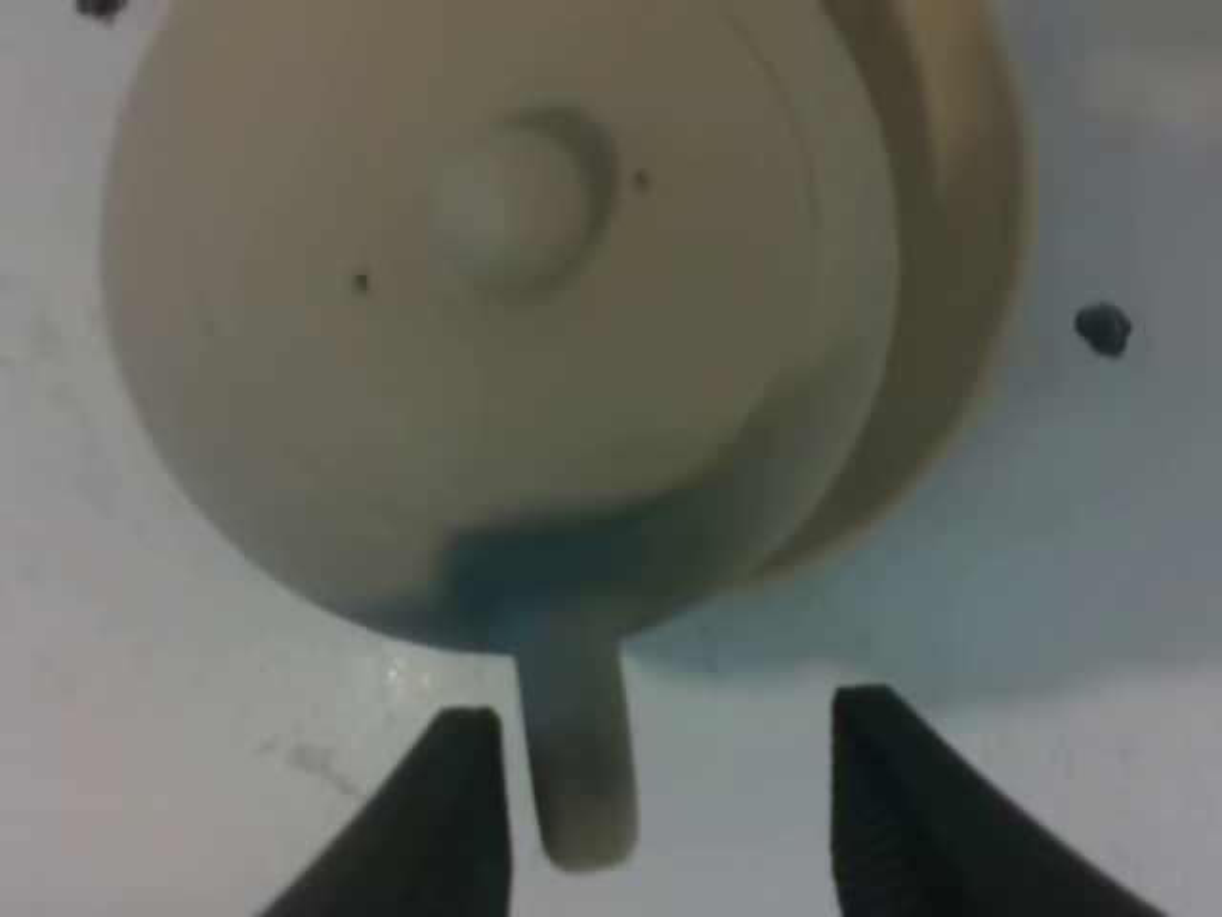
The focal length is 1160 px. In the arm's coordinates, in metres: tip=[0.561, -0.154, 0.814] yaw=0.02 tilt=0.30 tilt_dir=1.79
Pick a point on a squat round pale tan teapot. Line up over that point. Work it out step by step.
Squat round pale tan teapot: pixel (476, 323)
Going straight down, the gripper lands at: (641, 608)
Error right in the image: about -0.016 m
Error up in the image: about 0.043 m
Image right, in the arm's axes = (cos(yaw), sin(yaw)) = (cos(0.02), sin(0.02)) = (1.000, 0.020)
Image up, in the arm's axes = (-sin(yaw), cos(yaw)) = (-0.020, 1.000)
Move = error right * image right + error up * image up = -0.016 * (1.000, 0.020) + 0.043 * (-0.020, 1.000) = (-0.017, 0.043) m
New position = tip + move = (0.561, -0.154) + (-0.017, 0.043) = (0.544, -0.111) m
Distance to move = sqrt((-0.017)^2 + 0.043^2) = 0.046 m
Lined up to begin with (within 0.02 m)? 0.046 >= 0.02, so no
